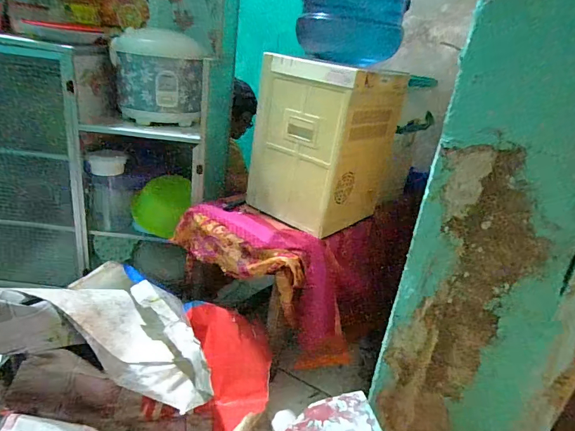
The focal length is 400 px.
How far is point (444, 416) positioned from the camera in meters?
0.41

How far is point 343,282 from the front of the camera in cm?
107.3

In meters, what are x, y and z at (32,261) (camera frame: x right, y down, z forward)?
(-0.868, 0.156, 1.317)

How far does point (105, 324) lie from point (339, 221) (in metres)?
0.63

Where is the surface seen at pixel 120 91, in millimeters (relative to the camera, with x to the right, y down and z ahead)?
(-486, -361, 1137)

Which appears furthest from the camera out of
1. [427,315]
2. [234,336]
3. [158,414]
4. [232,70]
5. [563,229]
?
[232,70]

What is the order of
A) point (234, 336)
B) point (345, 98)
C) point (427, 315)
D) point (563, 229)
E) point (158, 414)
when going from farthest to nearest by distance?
point (234, 336)
point (158, 414)
point (345, 98)
point (427, 315)
point (563, 229)

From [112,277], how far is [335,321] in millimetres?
618

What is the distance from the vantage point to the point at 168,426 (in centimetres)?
100.6

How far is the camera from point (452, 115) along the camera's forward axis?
0.32 m

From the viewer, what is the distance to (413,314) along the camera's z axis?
0.39 meters

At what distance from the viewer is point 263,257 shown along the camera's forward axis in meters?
0.95

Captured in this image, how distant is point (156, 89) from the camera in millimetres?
1170

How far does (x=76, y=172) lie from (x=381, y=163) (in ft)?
2.83

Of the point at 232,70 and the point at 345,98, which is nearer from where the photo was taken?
the point at 345,98

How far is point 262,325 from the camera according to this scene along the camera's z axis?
1072 mm

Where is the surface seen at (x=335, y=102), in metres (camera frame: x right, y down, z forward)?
(0.108, -0.257, 0.907)

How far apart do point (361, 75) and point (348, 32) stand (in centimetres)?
19.4

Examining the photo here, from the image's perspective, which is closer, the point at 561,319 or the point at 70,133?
the point at 561,319

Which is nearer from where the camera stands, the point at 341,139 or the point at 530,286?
the point at 530,286

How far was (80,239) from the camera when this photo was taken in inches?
47.39

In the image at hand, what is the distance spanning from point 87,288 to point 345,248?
0.69 m

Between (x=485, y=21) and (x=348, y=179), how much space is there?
734mm
